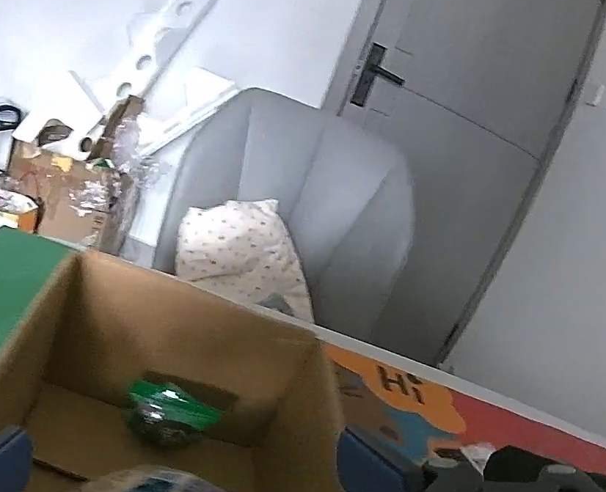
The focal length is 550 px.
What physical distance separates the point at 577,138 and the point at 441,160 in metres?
0.555

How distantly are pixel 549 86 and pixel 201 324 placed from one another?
80.30 inches

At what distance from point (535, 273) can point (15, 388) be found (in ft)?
6.246

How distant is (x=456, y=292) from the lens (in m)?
2.205

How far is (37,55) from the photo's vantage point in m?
1.862

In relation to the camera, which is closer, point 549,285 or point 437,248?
point 549,285

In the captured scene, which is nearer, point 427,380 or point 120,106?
point 427,380

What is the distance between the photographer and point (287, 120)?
1.127 m

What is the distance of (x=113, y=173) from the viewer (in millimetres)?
1740

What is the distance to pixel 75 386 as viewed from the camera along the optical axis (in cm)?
32.2

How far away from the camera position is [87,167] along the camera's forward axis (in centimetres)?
171.5

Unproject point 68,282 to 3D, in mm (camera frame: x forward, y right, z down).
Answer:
(295, -134, 20)

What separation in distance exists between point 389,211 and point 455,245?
1131 mm

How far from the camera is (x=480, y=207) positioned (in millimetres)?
2091

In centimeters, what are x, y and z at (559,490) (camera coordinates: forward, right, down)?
(8.6, 5.0, 4.3)

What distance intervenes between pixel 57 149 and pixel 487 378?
1.741m

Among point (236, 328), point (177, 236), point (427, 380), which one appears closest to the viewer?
point (236, 328)

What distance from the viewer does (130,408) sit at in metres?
0.325

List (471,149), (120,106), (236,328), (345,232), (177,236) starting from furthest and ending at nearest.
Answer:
(471,149)
(120,106)
(345,232)
(177,236)
(236,328)

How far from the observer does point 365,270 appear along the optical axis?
42.98 inches

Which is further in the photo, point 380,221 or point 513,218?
point 513,218

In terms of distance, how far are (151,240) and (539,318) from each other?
4.711 ft

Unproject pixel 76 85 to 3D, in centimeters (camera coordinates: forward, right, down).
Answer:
(161.9, -70.9, -54.0)
